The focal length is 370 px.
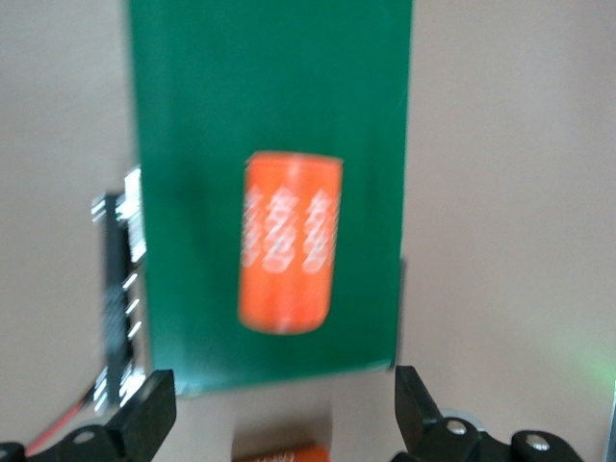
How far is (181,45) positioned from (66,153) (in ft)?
0.382

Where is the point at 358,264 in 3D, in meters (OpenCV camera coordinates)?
(0.029, 0.017, 0.225)

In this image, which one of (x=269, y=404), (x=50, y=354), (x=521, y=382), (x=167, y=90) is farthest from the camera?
(x=521, y=382)

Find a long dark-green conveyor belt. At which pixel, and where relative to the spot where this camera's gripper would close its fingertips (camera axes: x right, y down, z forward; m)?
(270, 97), offset (-0.011, -0.134, 0.031)

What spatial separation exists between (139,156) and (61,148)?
0.297ft

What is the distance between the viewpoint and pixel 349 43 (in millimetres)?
197

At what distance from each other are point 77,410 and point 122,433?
0.202m

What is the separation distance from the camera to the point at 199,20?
0.181m

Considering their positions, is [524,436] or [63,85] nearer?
[524,436]

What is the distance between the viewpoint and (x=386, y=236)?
22.5cm

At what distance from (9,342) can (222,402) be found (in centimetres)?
15.3

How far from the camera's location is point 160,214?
7.63 inches

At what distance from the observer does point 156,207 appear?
0.632 feet

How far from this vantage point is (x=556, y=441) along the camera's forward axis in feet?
0.310

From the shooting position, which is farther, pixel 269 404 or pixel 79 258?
pixel 269 404

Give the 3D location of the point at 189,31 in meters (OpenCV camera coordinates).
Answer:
(-0.060, -0.100, 0.181)

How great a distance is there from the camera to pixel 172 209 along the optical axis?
19.5 centimetres

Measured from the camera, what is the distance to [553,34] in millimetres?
311
